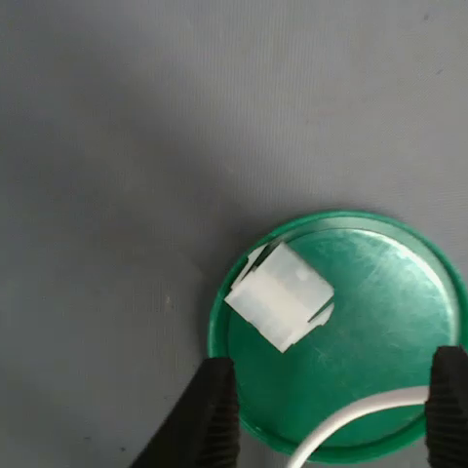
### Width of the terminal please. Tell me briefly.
About 3.1 cm.

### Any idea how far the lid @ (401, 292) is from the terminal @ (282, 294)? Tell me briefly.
~4.0 cm

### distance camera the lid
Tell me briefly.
The depth is 19.9 cm.

